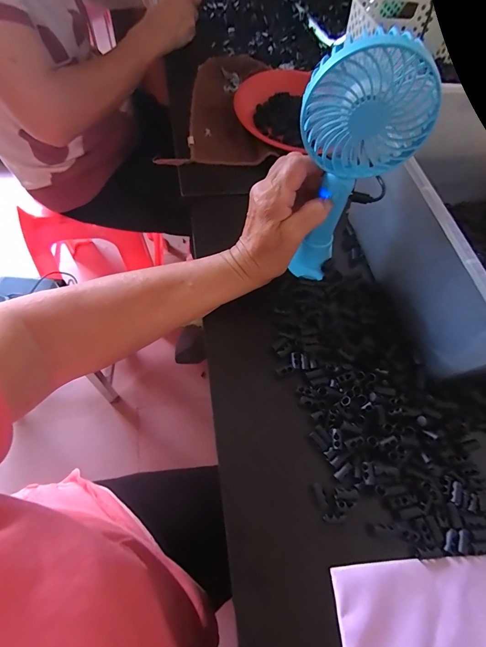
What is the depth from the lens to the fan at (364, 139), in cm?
31.4
